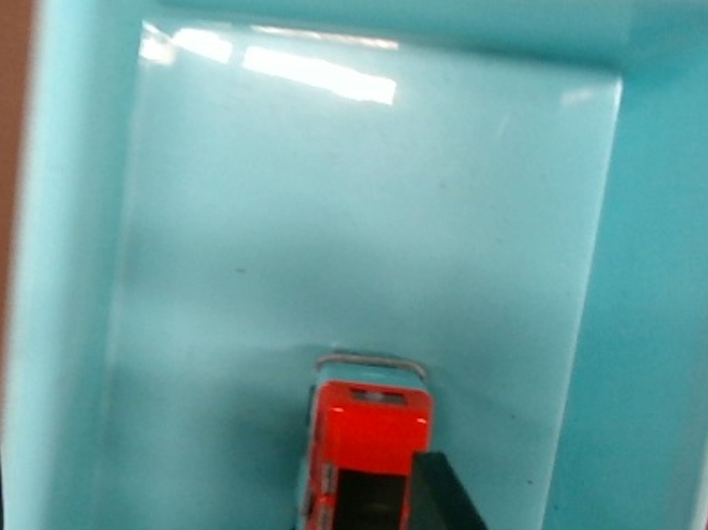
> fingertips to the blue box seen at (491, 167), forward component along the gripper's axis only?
163 millimetres
